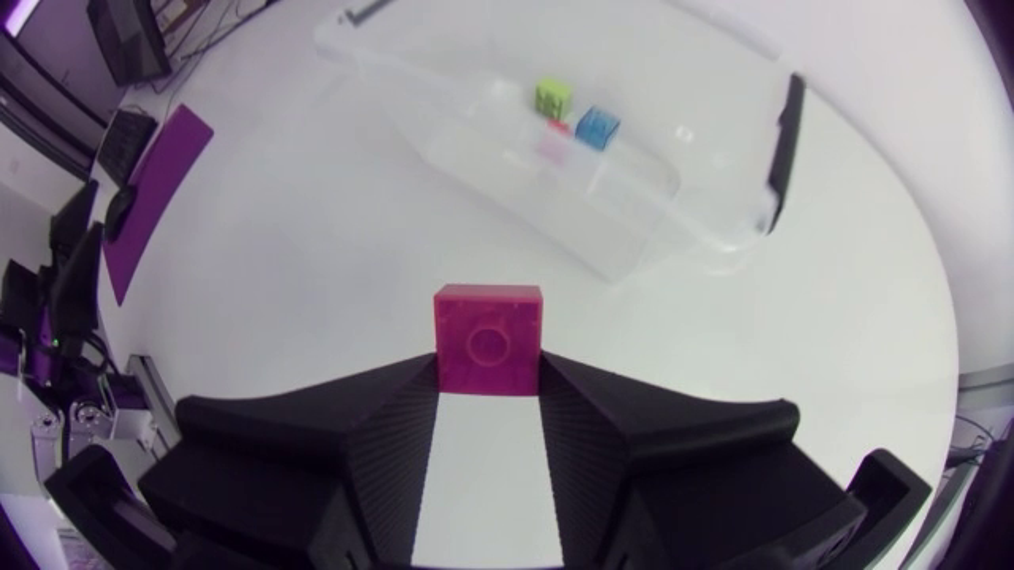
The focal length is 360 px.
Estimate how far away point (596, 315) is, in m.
0.284
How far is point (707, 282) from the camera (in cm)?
28.0
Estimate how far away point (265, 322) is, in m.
0.315
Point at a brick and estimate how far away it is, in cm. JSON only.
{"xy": [487, 336], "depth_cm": 9.7}
